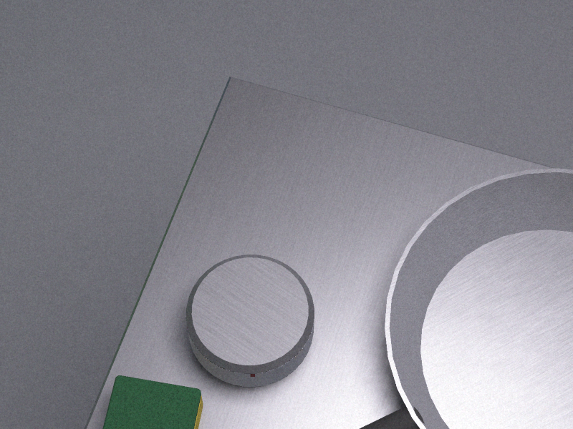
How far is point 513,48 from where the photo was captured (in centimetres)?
174.0

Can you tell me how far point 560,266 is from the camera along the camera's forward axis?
3.001ft

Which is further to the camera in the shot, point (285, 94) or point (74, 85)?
point (74, 85)

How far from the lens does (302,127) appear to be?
38.15 inches

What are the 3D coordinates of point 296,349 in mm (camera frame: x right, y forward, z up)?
(7, 856, -88)

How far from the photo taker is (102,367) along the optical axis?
60.53 inches

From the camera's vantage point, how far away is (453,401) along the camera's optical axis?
0.870 meters

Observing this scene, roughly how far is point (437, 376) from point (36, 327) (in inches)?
31.09

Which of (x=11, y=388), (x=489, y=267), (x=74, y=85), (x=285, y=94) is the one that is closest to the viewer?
(x=489, y=267)

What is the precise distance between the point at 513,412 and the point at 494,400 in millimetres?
15

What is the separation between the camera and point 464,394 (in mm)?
872

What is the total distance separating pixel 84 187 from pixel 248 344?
32.66 inches

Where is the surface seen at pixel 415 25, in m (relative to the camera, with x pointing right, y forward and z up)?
(0.172, 1.756, 0.253)

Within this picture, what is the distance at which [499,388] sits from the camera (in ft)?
2.869

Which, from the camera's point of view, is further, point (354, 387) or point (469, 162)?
point (469, 162)

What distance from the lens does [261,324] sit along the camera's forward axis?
0.861 meters

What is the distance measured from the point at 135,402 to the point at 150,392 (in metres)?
0.011

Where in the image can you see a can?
(250, 320)
